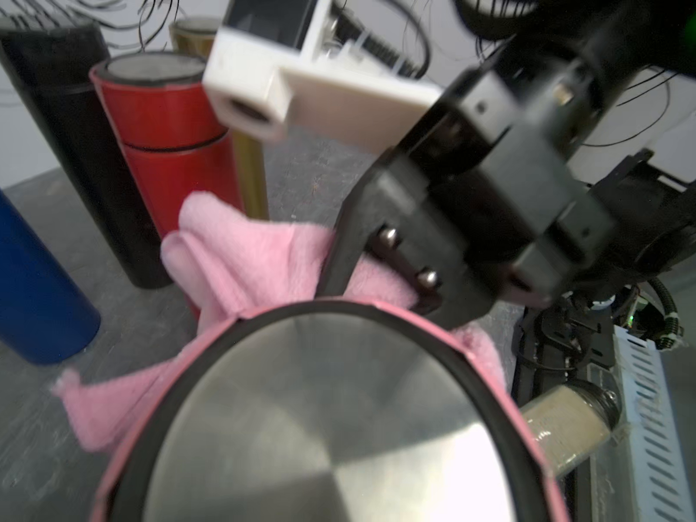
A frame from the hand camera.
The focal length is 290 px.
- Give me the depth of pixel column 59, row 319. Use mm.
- Depth: 234mm.
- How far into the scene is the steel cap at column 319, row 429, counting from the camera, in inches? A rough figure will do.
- Estimated at 2in.
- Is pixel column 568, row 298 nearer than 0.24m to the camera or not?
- no
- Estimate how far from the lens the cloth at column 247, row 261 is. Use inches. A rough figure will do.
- It's 4in away.
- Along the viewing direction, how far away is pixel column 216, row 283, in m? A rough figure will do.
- Somewhere near 0.11m.
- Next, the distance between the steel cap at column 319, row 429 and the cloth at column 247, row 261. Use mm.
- It's about 73mm.
